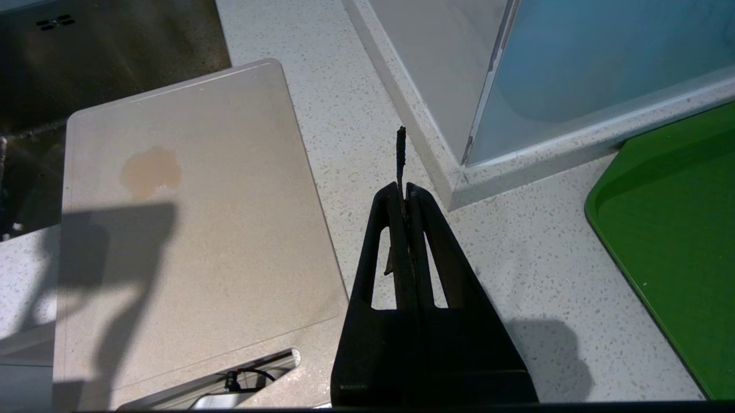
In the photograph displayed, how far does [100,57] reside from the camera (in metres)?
0.657

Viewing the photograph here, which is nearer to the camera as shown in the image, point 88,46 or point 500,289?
point 500,289

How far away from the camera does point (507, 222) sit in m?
0.349

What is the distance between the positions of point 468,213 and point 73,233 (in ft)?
1.259

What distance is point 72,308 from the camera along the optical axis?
1.056ft

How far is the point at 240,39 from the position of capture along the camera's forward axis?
1.643 ft

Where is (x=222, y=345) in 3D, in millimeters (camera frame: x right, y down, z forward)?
(-121, 115, 305)

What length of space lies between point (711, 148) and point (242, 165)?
0.472 metres

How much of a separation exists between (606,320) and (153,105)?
1.702 ft

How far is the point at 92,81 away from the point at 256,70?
0.442 m

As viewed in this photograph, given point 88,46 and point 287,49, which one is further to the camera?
point 88,46

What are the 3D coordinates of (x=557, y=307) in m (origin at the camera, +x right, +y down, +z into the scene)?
(0.158, 0.085, 0.310)

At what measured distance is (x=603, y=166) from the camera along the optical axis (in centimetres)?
36.9

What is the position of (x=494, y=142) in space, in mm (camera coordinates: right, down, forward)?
(104, -53, 309)

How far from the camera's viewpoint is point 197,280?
331mm

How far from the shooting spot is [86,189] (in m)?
0.386

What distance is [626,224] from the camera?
337 millimetres

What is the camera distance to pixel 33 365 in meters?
0.343

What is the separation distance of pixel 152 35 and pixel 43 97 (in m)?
0.239

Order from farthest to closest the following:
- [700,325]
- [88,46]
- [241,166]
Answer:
1. [88,46]
2. [241,166]
3. [700,325]

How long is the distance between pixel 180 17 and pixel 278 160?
1.473 ft

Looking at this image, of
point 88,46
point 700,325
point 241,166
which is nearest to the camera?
point 700,325

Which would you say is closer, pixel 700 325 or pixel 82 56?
pixel 700 325
